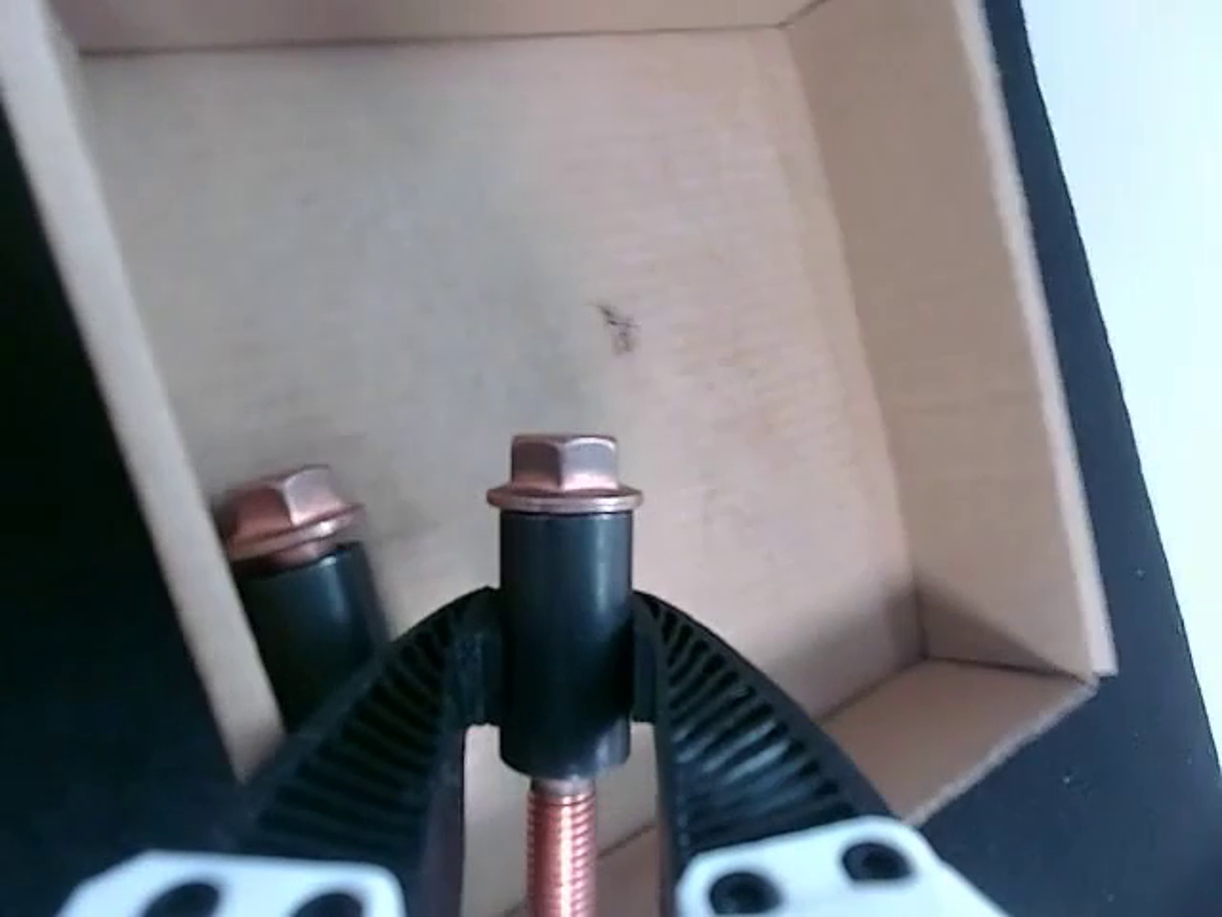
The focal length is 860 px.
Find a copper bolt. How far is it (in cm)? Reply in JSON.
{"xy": [291, 516], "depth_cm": 12.6}
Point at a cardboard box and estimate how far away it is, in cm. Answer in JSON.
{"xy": [718, 234], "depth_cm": 19.4}
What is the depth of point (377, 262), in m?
0.151
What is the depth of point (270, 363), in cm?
14.1
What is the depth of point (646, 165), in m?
0.183
